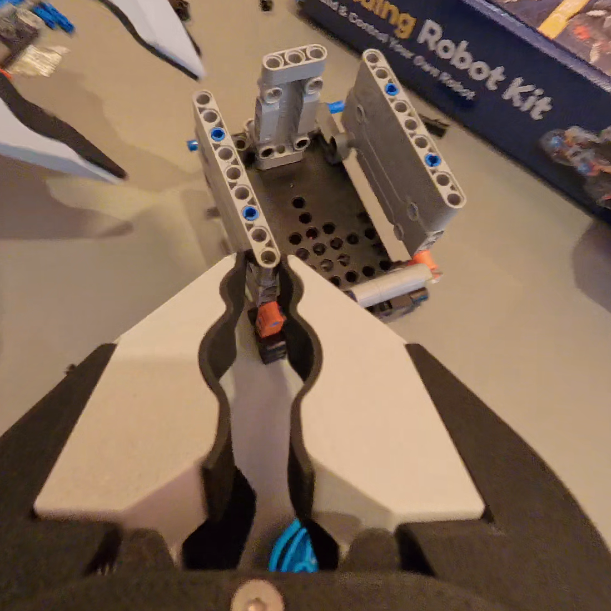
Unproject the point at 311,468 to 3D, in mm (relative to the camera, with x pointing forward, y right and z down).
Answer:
(71, 0, 26)

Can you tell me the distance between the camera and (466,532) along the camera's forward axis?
64mm

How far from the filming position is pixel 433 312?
0.719 ft

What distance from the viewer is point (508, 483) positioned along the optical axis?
71 millimetres

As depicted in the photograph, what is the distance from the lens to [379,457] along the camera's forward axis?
7.3cm

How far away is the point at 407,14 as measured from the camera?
22.8 centimetres

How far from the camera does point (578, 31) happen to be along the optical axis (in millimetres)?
208

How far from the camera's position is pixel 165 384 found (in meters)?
0.08

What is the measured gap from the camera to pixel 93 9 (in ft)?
0.82

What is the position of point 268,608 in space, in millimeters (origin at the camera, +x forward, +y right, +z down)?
(53, -5, 35)

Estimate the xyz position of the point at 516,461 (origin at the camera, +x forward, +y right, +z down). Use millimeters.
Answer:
(74, 32, 25)

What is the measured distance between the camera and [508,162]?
0.838 feet
